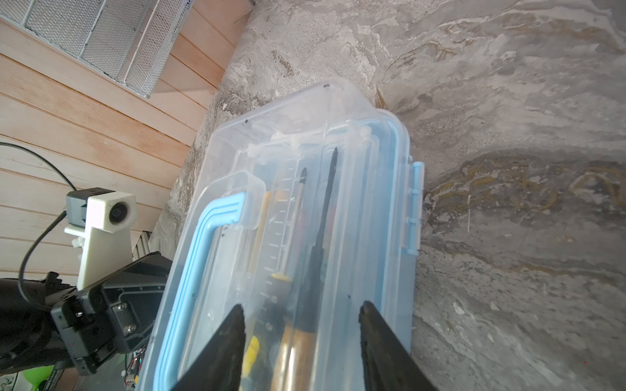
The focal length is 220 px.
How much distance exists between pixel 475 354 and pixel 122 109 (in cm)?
74.7

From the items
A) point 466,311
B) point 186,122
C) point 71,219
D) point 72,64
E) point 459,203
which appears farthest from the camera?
point 186,122

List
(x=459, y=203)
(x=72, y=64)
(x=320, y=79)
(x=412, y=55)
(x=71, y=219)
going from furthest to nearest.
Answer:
(x=72, y=64) → (x=320, y=79) → (x=412, y=55) → (x=71, y=219) → (x=459, y=203)

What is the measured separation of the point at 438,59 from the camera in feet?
0.69

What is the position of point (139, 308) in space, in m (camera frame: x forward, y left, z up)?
(0.201, 0.146, -0.101)

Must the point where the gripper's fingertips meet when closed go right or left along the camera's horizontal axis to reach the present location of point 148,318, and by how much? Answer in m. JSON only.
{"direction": "left", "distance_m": 0.139}

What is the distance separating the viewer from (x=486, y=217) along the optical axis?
0.15m

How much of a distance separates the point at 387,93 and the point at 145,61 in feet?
1.62

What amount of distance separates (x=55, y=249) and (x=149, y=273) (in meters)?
0.57

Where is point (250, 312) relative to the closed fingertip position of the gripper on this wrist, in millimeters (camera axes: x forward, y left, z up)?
(66, 34, -33)

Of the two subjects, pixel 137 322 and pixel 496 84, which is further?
pixel 137 322

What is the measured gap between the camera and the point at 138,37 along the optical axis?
45.9 centimetres

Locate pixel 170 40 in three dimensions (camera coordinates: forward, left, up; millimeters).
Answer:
(476, 278, 310)

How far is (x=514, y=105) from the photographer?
16.0 centimetres

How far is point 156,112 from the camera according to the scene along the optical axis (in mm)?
597

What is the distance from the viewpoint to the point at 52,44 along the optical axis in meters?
0.39

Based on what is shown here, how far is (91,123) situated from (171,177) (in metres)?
0.21

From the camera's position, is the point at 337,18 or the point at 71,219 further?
the point at 337,18

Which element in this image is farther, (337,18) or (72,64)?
(72,64)

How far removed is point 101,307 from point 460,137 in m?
0.33

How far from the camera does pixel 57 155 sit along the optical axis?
1.651 ft

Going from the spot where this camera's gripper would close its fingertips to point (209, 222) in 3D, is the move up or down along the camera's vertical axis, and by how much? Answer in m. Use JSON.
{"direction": "up", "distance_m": 0.026}

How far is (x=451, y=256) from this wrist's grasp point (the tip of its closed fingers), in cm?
12.9

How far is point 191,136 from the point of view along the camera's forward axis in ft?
2.20

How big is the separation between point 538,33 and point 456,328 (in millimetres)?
211

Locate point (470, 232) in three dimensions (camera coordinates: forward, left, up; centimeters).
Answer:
(15.5, -12.3, -2.7)

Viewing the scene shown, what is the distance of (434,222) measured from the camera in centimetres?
17.1
